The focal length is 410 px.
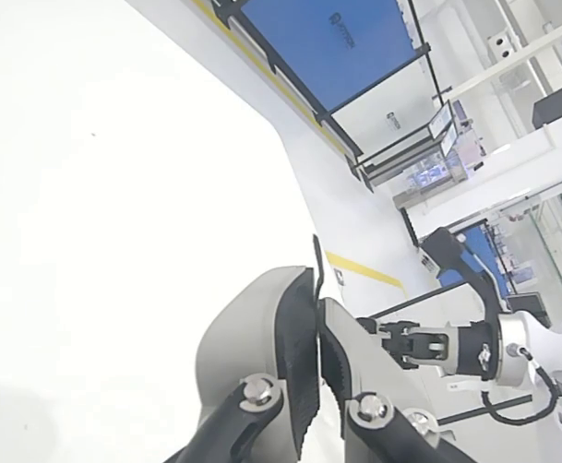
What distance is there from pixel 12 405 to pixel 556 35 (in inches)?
172.49

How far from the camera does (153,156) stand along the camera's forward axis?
405 millimetres

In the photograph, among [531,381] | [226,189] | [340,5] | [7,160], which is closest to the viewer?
[7,160]

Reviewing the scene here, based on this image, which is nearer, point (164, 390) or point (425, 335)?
point (164, 390)

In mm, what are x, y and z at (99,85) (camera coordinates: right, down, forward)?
(-152, -119, 376)

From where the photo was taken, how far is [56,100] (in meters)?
0.326

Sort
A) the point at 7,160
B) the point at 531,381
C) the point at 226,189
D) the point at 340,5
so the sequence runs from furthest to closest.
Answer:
1. the point at 340,5
2. the point at 226,189
3. the point at 531,381
4. the point at 7,160

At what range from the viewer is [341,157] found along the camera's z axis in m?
3.400

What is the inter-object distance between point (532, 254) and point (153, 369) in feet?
14.542

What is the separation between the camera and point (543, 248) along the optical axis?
387.2 centimetres

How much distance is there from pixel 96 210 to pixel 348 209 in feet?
9.007

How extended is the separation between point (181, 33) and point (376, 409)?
2.065 meters

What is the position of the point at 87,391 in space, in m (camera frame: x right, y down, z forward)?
(-0.116, 0.099, 0.246)

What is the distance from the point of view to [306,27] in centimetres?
236.6

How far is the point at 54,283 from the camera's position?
25.9 centimetres

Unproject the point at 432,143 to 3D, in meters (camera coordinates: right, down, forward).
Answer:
(1.208, -0.660, 3.245)

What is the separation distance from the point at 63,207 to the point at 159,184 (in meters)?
0.114

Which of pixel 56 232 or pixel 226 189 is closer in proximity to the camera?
pixel 56 232

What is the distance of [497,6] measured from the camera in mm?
3740

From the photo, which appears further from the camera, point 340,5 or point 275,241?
point 340,5

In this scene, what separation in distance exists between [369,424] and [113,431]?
224 millimetres

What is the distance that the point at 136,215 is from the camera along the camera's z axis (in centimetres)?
35.0

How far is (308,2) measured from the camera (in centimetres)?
224.2
